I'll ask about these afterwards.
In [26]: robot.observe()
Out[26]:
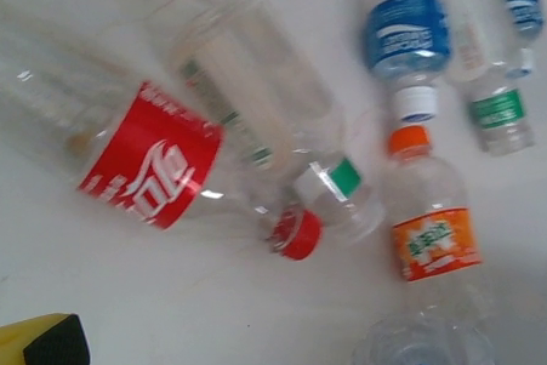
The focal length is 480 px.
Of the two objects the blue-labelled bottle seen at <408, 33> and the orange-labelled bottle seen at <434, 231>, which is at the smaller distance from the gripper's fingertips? The orange-labelled bottle.
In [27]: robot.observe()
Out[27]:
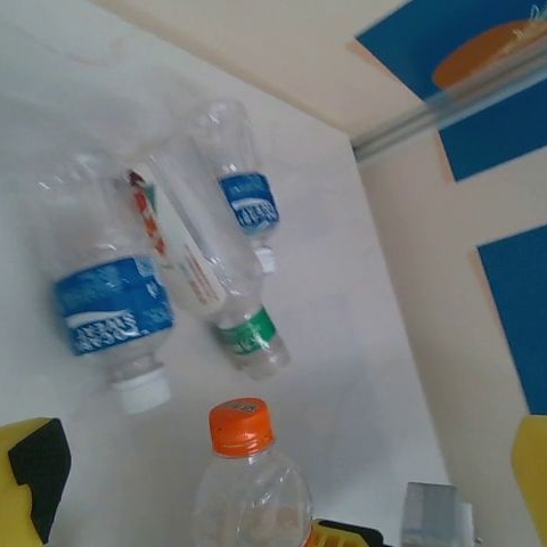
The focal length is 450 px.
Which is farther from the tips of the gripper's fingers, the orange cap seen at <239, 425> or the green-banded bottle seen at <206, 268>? The green-banded bottle.
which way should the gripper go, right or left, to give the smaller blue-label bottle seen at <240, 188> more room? Right.
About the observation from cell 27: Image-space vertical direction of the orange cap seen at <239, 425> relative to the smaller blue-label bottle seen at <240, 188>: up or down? Down.
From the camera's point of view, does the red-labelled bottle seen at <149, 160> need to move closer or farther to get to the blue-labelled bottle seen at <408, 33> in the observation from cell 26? Farther.
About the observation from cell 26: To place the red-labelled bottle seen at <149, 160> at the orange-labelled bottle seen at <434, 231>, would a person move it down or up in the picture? Down.
